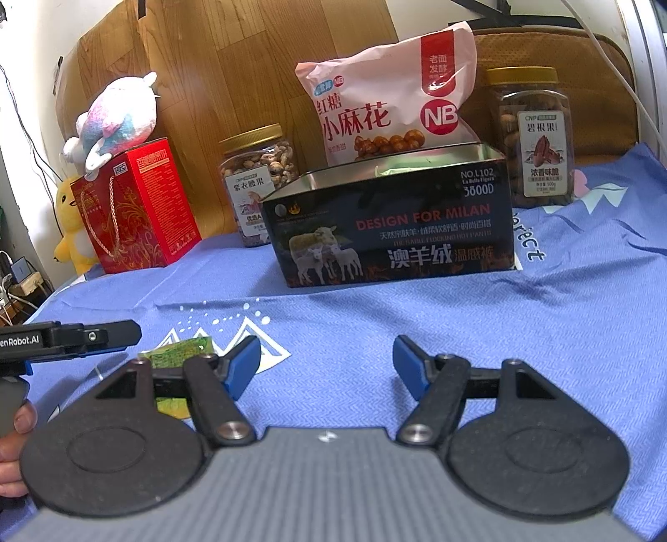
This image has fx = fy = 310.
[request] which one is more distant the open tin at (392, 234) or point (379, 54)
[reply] Point (379, 54)
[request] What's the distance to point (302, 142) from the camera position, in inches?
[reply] Approximately 17.2 in
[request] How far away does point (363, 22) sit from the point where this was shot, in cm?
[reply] Approximately 32.4 cm
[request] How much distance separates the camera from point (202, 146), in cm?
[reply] Approximately 47.5 cm
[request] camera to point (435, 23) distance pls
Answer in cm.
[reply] Approximately 30.4 cm
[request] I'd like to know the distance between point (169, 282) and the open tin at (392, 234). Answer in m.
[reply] Approximately 0.292 m
